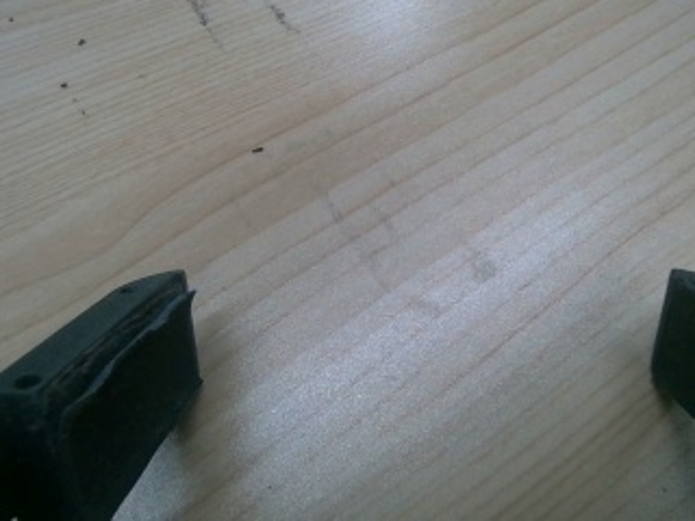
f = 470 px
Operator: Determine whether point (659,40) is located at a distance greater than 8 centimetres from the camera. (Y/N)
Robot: Y.
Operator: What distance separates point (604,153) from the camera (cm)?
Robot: 11.9 centimetres.
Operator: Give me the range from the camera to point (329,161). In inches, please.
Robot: 4.8 inches.
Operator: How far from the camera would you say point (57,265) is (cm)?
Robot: 11.4 centimetres.
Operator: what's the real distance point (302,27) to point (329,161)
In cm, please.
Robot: 5.2 centimetres.
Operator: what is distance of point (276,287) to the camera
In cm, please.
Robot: 10.8 centimetres.
